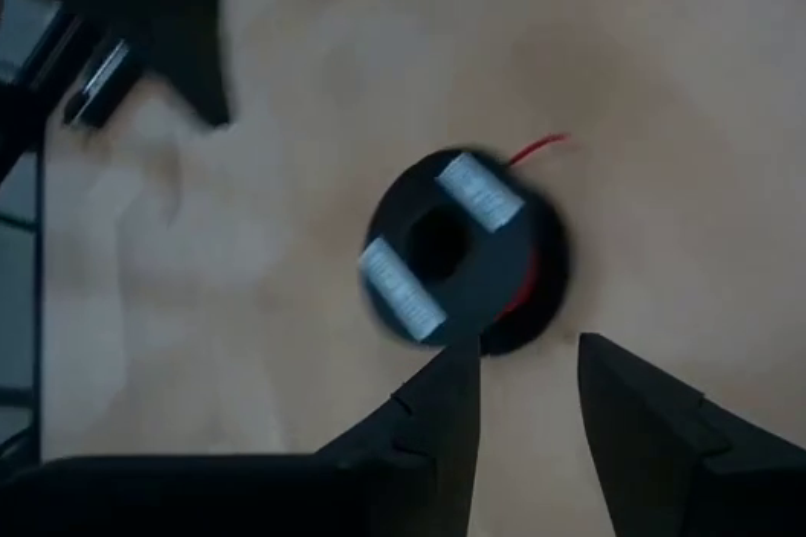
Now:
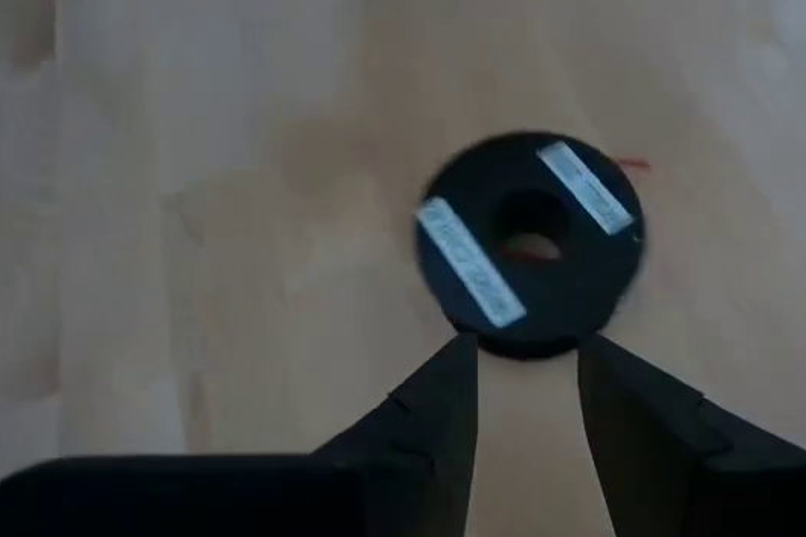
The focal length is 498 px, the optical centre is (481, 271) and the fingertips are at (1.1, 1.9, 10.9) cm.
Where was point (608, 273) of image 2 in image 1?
[506, 262]
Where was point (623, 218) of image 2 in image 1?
[512, 207]
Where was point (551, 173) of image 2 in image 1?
[445, 190]
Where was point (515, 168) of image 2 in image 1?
[420, 195]
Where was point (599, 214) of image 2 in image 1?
[483, 213]
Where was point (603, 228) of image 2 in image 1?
[486, 225]
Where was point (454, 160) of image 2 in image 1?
[380, 204]
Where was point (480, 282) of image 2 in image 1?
[406, 305]
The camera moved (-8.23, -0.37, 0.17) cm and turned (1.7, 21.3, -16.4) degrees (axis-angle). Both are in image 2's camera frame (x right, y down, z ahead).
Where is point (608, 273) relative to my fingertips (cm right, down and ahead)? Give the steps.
Same point in image 1: (506, 262)
Lens distortion: small
With the camera's turn undone = (506, 262) rotated by (-1.7, -21.3, 16.4) degrees = (317, 257)
Disparity in x = 317 - 608 = -291 px
Pixels from centre = 317 - 481 = -164 px
Depth = (focal length * move right - pixels from centre * move ahead) / disparity = (498 * (-8.23) - (-164) * 0.17) / (-291) = (-4098.54 - (-27.88)) / (-291) = -4070.66 / (-291) = 14.0 cm
Right of the camera = (x - centre x) * depth / focal length = (608 - 481) * 14.0 / 498 = 3.6 cm
Down from the camera = (y - centre y) * depth / focal length = (273 - 271) * 14.0 / 498 = 0.1 cm
From the fingertips = (right, down, depth) - fingertips = (3.6, 0.1, 14.0) - (1.1, 1.9, 10.9) = (2.5, -1.8, 3.1) cm
Would closing now pinch that exact spot? no
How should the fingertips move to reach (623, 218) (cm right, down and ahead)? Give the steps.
Same point in image 1: (512, 207)
Lens distortion: small
With the camera's turn undone = (512, 207) rotated by (-1.7, -21.3, 16.4) degrees = (340, 204)
Disparity in x = 340 - 623 = -283 px
Pixels from centre = 340 - 481 = -141 px
Depth = (focal length * move right - pixels from centre * move ahead) / disparity = (498 * (-8.23) - (-141) * 0.17) / (-283) = (-4098.54 - (-23.97)) / (-283) = -4074.57 / (-283) = 14.4 cm
Right of the camera = (x - centre x) * depth / focal length = (623 - 481) * 14.4 / 498 = 4.1 cm
Down from the camera = (y - centre y) * depth / focal length = (218 - 271) * 14.4 / 498 = -1.5 cm
From the fingertips = (right, down, depth) - fingertips = (4.1, -1.5, 14.4) - (1.1, 1.9, 10.9) = (3.0, -3.4, 3.5) cm
Would closing now pinch that exact spot? no
